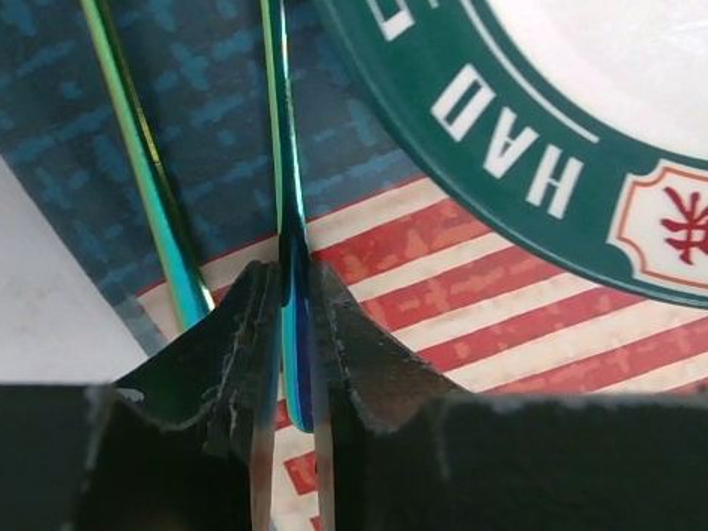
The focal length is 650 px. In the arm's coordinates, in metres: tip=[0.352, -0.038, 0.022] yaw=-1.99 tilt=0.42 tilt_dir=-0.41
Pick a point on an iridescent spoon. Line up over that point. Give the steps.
Iridescent spoon: at (191, 297)
Going straight down, the gripper lands at: (293, 276)
Offset right in the image ≈ -0.024 m
Offset up in the image ≈ -0.005 m
Image right, in the arm's axes = (cos(yaw), sin(yaw)) = (cos(-1.99), sin(-1.99)) = (-0.407, -0.913)
Image up, in the arm's axes = (-sin(yaw), cos(yaw)) = (0.913, -0.407)
Move = offset right × image right + offset up × image up = -0.024 × (-0.407, -0.913) + (-0.005) × (0.913, -0.407) = (0.005, 0.024) m
Goal = tip + move = (0.352, -0.038) + (0.005, 0.024) = (0.357, -0.014) m
Distance to move = √(0.005² + 0.024²) = 0.025 m
Already lined up (within 0.02 m)? 0.025 ≥ 0.02, so no
